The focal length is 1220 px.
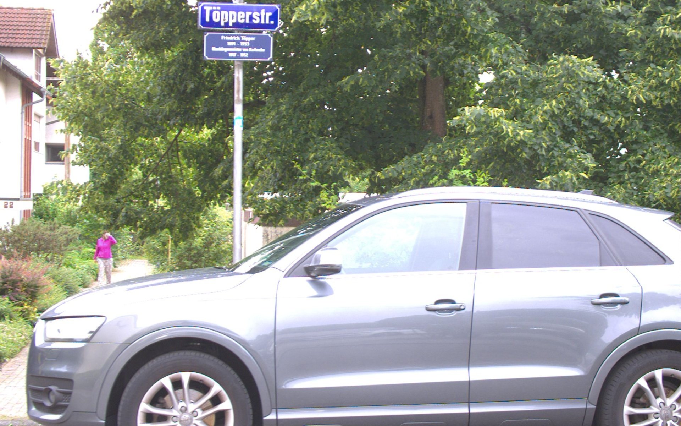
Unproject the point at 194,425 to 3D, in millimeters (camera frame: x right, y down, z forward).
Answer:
(-740, 1113, 6277)

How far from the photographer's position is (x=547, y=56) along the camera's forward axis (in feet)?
37.3

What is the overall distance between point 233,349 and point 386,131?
7.21 meters

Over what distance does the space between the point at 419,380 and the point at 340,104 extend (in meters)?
6.13

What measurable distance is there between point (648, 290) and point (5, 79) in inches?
1421

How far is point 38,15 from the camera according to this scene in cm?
4707

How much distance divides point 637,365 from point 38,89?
39426 millimetres

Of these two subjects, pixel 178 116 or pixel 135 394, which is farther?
pixel 178 116

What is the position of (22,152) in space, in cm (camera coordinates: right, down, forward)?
(-1121, -198, 4315)

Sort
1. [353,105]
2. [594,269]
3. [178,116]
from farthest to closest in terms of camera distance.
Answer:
[178,116] > [353,105] > [594,269]

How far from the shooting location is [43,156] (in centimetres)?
4565

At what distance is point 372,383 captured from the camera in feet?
20.8

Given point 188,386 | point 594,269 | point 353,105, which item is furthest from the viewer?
point 353,105

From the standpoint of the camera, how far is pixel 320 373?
6.33m

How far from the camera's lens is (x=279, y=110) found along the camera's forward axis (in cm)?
1251

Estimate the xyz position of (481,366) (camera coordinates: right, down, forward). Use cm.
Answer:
(76, 83, 641)

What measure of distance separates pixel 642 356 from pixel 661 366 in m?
0.13

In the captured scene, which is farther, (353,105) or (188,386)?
(353,105)

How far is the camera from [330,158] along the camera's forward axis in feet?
38.7

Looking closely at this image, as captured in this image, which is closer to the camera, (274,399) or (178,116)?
(274,399)

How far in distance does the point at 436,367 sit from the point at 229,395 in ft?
3.61

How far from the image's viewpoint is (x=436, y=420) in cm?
639

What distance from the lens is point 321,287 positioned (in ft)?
21.1
